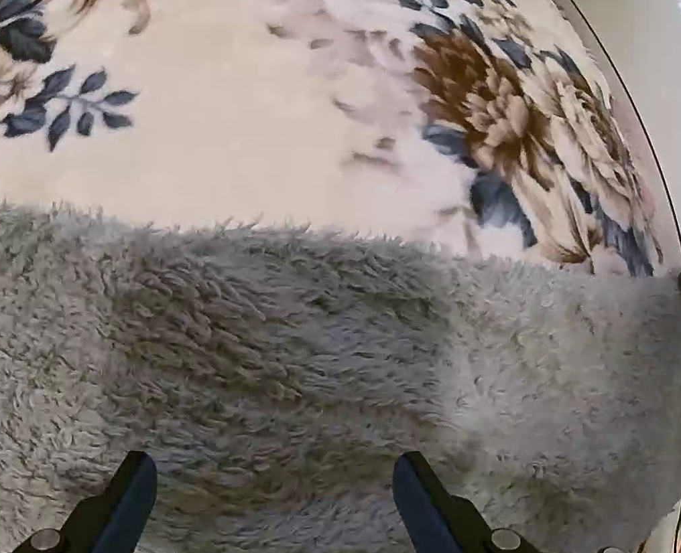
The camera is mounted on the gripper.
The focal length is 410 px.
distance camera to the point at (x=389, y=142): 24 centimeters.
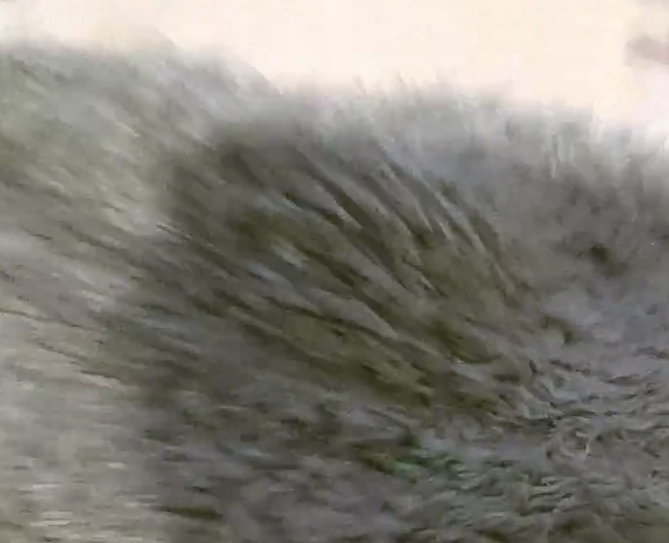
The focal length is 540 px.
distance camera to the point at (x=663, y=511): 12 centimeters.
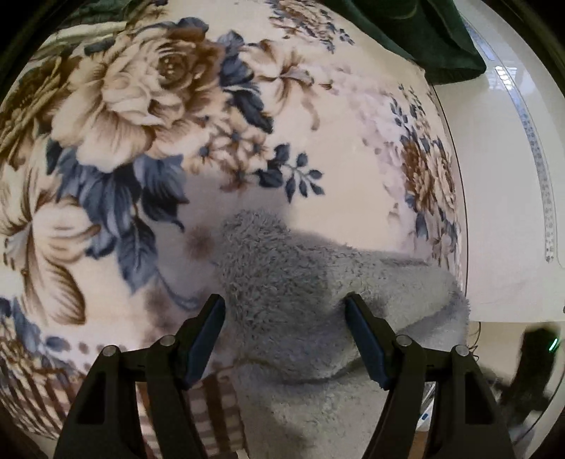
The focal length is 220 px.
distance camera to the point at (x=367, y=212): 26 centimeters.
